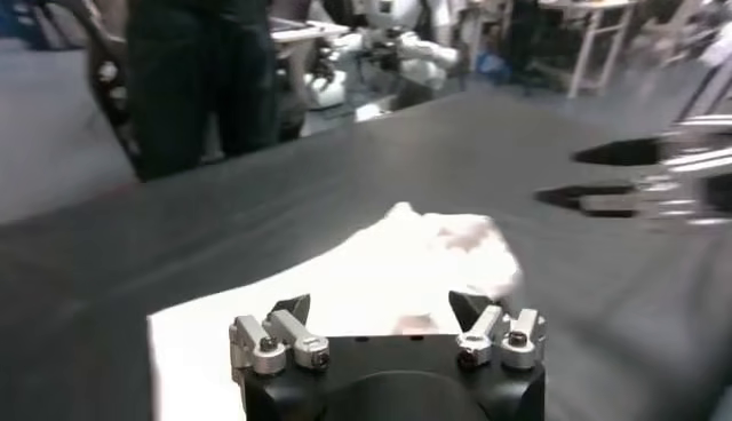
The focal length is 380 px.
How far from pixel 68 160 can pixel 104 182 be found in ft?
1.478

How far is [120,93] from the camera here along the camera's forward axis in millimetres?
1378

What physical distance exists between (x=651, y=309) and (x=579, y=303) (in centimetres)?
6.6

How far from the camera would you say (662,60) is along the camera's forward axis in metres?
3.604

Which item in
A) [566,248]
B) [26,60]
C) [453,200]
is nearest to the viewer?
[566,248]

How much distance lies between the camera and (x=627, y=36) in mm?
3491

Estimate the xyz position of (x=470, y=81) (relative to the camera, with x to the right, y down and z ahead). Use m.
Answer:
(1.001, -1.243, 3.595)

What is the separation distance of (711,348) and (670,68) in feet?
15.240

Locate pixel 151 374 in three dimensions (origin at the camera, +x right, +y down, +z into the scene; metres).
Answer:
(-0.168, 0.127, 0.291)

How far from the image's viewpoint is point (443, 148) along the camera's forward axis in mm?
617

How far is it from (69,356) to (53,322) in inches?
1.91

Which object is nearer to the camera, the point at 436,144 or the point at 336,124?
the point at 436,144

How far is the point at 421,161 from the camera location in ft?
1.899

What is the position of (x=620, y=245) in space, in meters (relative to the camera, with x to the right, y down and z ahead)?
(0.288, 0.038, 0.422)

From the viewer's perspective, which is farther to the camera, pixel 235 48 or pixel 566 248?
pixel 235 48

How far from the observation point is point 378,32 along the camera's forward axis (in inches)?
78.30

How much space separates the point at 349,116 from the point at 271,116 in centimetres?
178.8

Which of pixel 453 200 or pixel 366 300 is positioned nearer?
pixel 366 300

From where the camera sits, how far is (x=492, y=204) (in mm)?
487

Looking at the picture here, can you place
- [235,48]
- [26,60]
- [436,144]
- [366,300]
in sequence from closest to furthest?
[366,300] < [436,144] < [235,48] < [26,60]

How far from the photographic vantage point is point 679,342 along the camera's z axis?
0.318 metres

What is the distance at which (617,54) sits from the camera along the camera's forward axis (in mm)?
3539

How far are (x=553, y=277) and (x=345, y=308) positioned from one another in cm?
21.5
